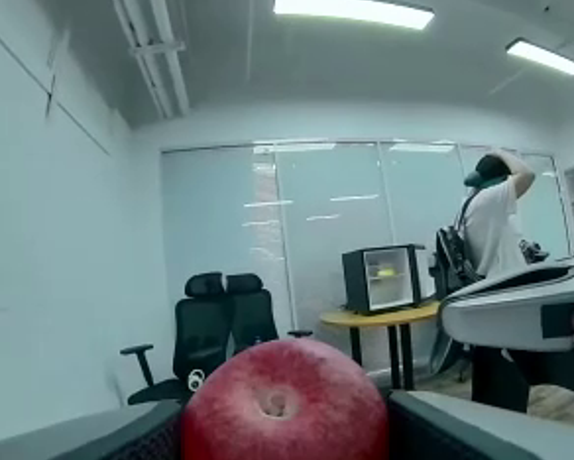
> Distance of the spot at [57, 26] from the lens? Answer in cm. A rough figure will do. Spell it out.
one hundred twenty-one centimetres
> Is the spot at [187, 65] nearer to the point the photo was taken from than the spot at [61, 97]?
no
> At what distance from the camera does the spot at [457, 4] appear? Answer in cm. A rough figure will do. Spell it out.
two hundred twenty-five centimetres
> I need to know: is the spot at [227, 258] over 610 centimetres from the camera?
no
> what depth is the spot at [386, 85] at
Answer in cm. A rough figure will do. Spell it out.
three hundred six centimetres
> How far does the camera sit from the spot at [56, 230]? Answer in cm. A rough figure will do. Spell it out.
one hundred twenty-four centimetres
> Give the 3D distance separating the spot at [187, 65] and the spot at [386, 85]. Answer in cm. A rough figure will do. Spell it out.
two hundred nine centimetres
